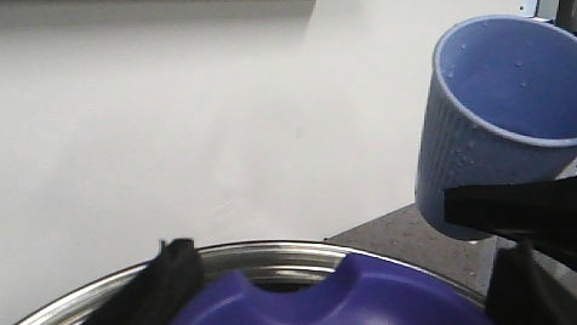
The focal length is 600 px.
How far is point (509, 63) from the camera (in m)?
0.30
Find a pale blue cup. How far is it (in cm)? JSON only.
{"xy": [523, 95], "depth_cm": 30.3}
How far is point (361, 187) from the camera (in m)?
0.69
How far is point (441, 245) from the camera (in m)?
0.68
